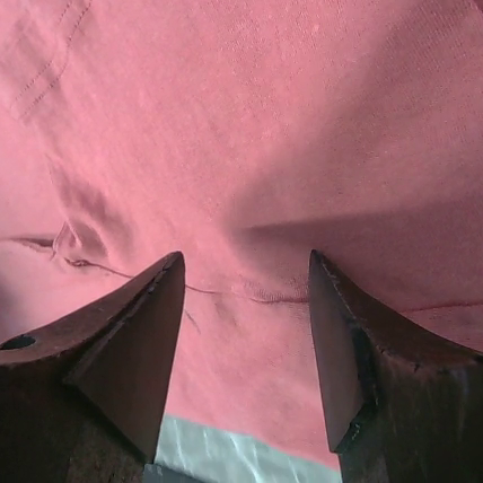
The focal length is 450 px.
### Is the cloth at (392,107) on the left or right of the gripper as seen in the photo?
Right.

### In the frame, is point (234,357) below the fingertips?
Yes.

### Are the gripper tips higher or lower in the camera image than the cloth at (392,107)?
Lower.

